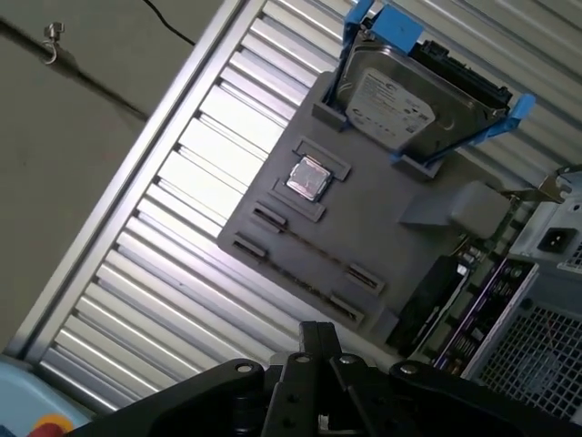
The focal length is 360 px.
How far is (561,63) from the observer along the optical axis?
359mm

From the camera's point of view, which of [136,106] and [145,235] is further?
[136,106]

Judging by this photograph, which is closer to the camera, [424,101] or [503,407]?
[503,407]

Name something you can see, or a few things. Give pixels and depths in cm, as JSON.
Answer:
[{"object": "expansion card", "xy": [481, 305], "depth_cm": 34.3}]

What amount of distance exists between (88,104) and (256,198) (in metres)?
1.05

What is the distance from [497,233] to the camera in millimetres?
273

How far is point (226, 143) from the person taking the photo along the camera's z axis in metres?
0.36

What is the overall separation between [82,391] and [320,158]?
0.34 m

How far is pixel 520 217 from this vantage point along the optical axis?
1.188ft

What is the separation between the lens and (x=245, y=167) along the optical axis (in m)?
0.36

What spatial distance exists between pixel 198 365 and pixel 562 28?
500 mm

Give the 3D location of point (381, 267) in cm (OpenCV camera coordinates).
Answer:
(8.9, 4.4, 35.5)

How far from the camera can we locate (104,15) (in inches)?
44.64

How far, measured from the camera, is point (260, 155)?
1.186 ft

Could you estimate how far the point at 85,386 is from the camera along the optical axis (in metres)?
0.36

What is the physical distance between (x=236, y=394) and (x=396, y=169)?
298mm

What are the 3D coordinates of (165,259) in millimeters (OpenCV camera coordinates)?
(-128, 37, 363)

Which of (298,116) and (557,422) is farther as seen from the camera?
(298,116)
